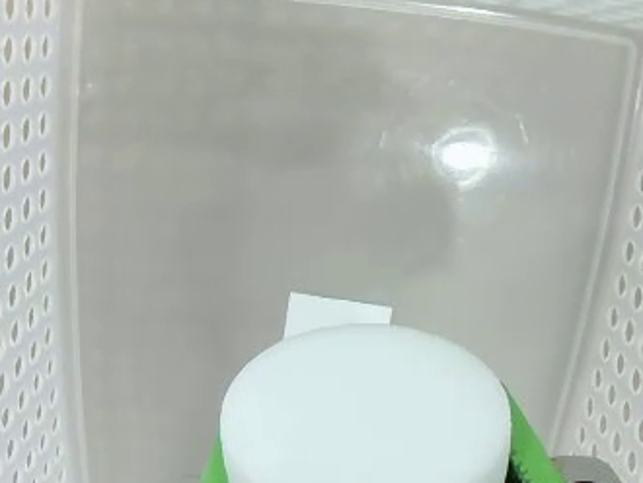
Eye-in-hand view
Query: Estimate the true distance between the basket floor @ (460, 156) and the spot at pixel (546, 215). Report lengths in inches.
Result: About 1.4 in
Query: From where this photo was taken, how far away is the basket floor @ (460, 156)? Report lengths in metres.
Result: About 0.219 m
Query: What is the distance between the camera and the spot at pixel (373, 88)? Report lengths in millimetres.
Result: About 213 mm
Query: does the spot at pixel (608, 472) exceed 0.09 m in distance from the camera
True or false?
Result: True
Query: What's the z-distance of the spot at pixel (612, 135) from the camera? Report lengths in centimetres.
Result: About 21.8 cm
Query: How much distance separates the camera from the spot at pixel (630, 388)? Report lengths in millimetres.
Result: About 209 mm
